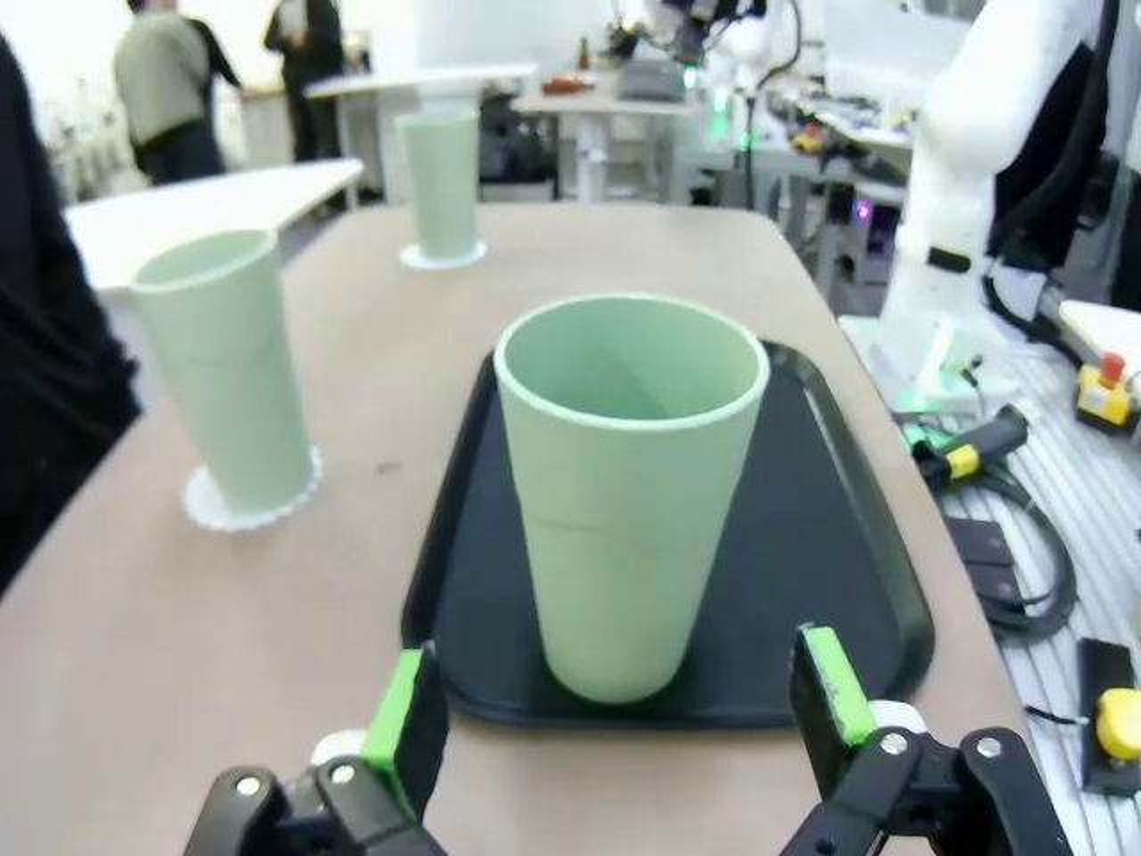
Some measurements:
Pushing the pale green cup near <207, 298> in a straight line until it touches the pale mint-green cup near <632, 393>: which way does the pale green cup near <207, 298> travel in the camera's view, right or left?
right
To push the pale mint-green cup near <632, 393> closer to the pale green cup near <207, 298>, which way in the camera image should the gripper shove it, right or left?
left
